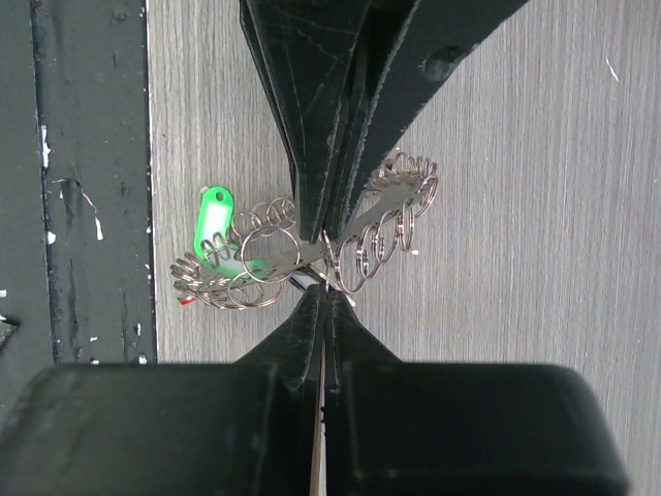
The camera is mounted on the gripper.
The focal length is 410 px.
When the spot at pixel (465, 129) and the spot at pixel (207, 237) are compared by camera distance, the farther is the spot at pixel (465, 129).
When the spot at pixel (541, 37) and the spot at pixel (41, 326) are compared by camera distance, the farther is the spot at pixel (541, 37).
The estimated distance from the spot at pixel (541, 37) to the spot at pixel (465, 129) is 0.102 metres.
The camera depth at the spot at pixel (34, 212) is 0.242 metres.
The spot at pixel (79, 345) has a depth from the camera of 0.257 metres.
The spot at pixel (233, 182) lies at roughly 0.272 metres from the camera.
